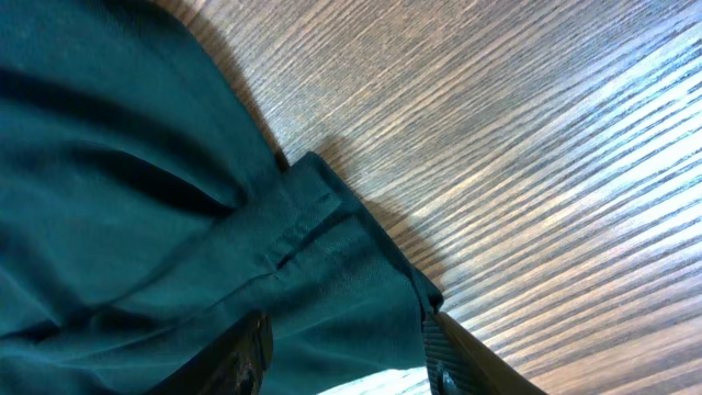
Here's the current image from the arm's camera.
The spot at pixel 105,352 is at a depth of 22.4 centimeters.
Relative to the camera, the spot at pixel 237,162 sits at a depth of 16.1 centimeters.
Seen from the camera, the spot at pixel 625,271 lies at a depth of 14.7 centimeters.
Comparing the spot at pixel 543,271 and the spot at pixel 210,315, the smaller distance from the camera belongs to the spot at pixel 543,271.
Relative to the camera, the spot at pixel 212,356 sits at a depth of 6.6 centimeters.
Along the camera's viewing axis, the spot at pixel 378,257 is 15.9 centimeters out.
